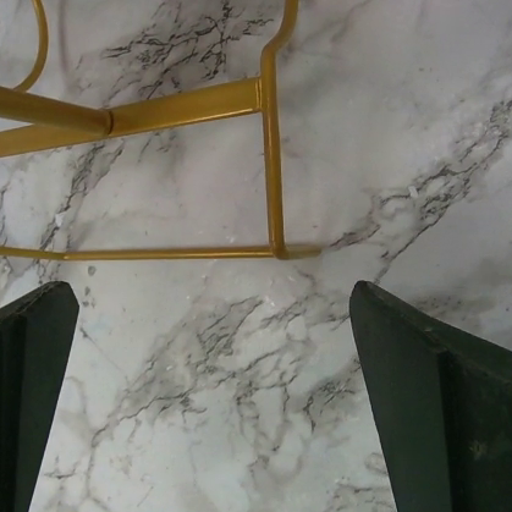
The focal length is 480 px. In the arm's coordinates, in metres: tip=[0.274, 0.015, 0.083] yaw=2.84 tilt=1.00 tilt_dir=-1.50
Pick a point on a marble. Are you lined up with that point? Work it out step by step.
Marble: at (449, 65)
Where the gripper would land if lowered straight down: (293, 281)
Error right in the image ~ 0.064 m
Error up in the image ~ 0.081 m
Image right, in the arm's axes = (cos(yaw), sin(yaw)) = (cos(2.84), sin(2.84)) = (-0.955, 0.297)
Image up, in the arm's axes = (-sin(yaw), cos(yaw)) = (-0.297, -0.955)
Move = error right * image right + error up * image up = 0.064 * (-0.955, 0.297) + 0.081 * (-0.297, -0.955) = (-0.085, -0.058) m
New position = tip + move = (0.274, 0.015) + (-0.085, -0.058) = (0.189, -0.043) m
Length of the move = sqrt((-0.085)**2 + (-0.058)**2) = 0.103 m
Lined up (within 0.02 m)? 0.103 >= 0.02, so no
